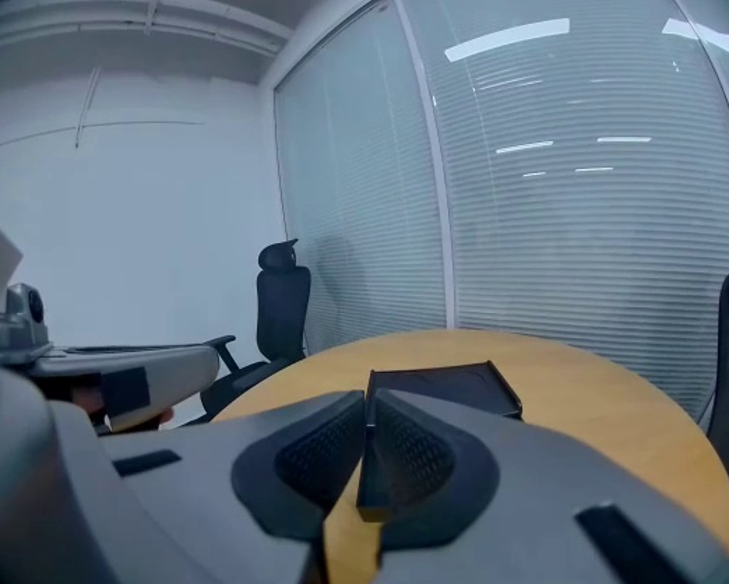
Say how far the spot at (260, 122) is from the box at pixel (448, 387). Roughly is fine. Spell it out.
One hundred ninety-two centimetres
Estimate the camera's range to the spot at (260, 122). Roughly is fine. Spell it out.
One hundred twenty-three centimetres
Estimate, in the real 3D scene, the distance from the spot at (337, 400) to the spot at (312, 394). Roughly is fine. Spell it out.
Forty-five centimetres
